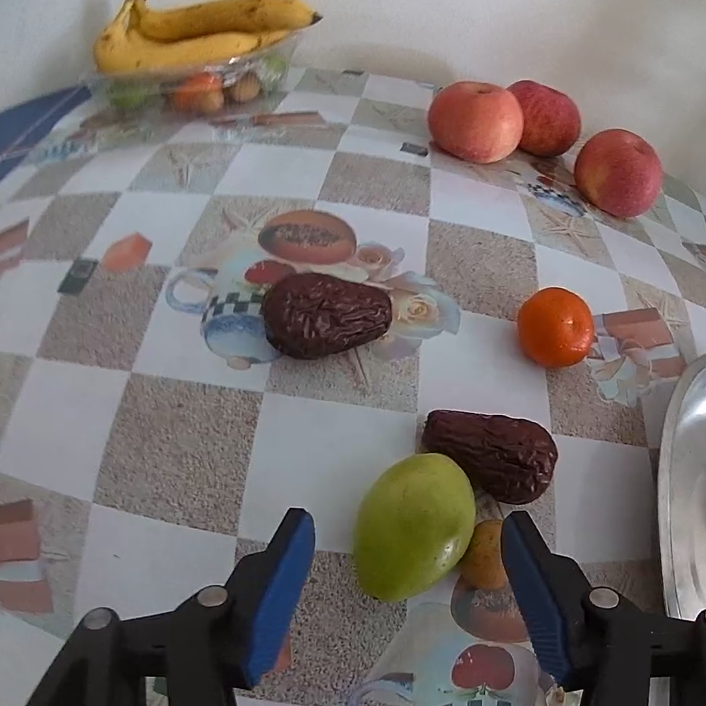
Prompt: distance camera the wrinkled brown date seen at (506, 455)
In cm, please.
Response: Roughly 15 cm

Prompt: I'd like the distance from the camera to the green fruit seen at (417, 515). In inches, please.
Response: Roughly 5 in

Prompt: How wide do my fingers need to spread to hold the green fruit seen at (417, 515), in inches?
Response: Roughly 2 in

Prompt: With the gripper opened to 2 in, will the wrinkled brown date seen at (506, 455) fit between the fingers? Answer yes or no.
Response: Yes

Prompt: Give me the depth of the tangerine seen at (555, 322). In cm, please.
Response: Roughly 18 cm

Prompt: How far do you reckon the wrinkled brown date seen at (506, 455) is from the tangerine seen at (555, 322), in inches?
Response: Roughly 3 in

